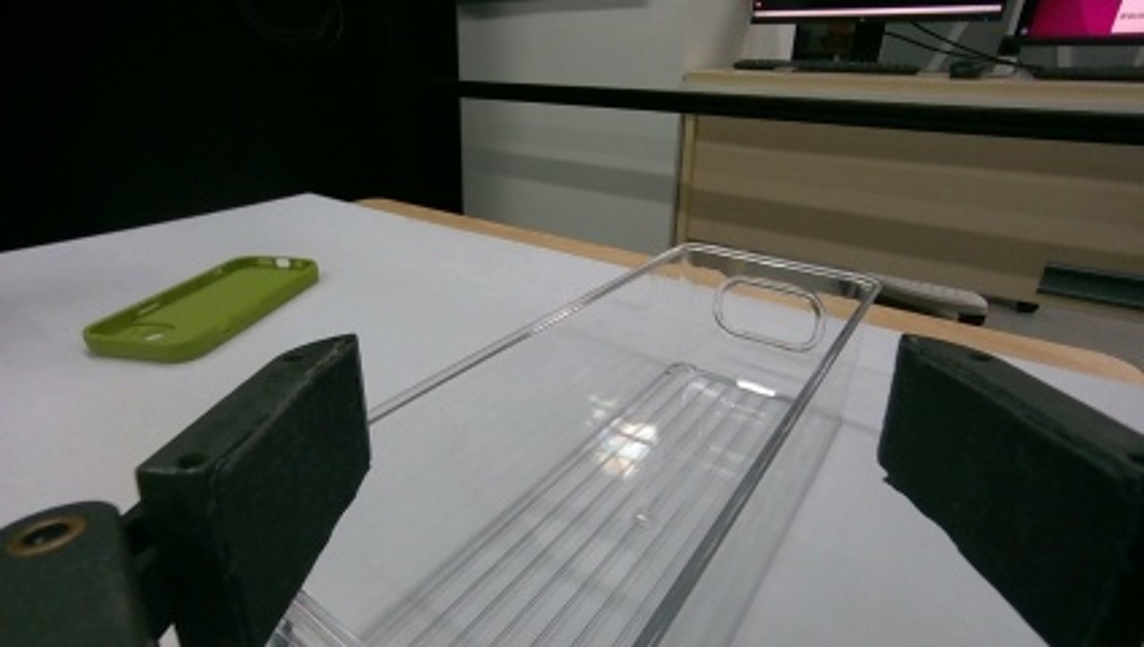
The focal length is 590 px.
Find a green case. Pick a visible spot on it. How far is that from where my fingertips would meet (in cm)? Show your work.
Where the fingertips would meet: at (616, 367), depth ≈ 11.2 cm
Green case: at (203, 311), depth ≈ 40.1 cm
Forward = object depth − fingertip depth = 40.1 − 11.2 = 28.9 cm
Right of the fingertips ≈ -26.1 cm
Down from the fingertips ≈ -1.7 cm
Straight-line distance = √(forward² + right² + down²) = √(28.9² + (-26.1)² + (-1.7)²) = 39.0 cm
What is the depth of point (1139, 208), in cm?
105.4
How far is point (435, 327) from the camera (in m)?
0.39
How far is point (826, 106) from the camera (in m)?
1.01
